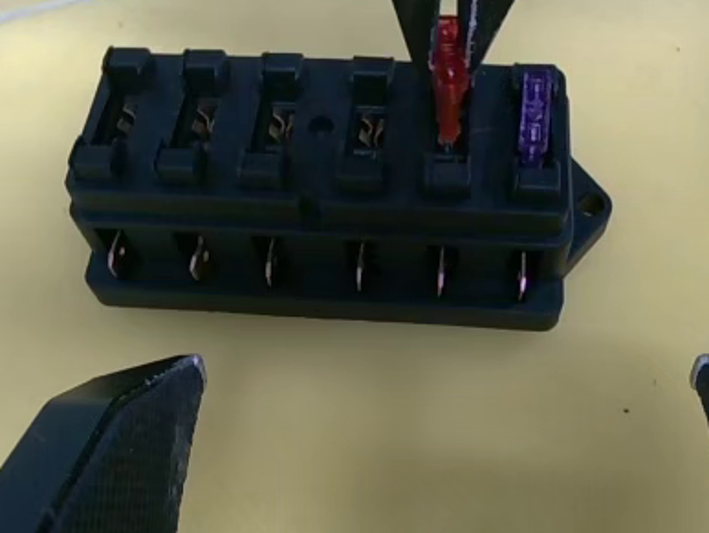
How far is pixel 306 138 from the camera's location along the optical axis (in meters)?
0.128

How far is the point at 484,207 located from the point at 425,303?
22 millimetres

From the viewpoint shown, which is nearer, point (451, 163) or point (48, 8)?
point (451, 163)

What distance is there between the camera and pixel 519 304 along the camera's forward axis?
0.417 ft

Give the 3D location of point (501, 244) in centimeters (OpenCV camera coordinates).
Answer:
(2.4, -0.4, 11.9)

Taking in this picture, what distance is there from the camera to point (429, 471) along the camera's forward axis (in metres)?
0.122

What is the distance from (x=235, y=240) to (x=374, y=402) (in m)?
0.038

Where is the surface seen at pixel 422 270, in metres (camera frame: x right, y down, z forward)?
(0.012, 0.001, 0.130)

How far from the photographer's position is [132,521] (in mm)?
75

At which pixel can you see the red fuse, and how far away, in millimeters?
(446, 74), 114 millimeters

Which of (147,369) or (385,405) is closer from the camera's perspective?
(147,369)

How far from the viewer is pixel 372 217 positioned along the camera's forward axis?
12.1 cm

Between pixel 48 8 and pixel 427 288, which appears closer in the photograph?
pixel 427 288

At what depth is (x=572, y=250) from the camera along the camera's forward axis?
0.133 meters

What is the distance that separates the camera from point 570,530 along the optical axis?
0.372 feet

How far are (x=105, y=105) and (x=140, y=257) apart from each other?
0.028m

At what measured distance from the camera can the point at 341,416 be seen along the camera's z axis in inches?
5.09
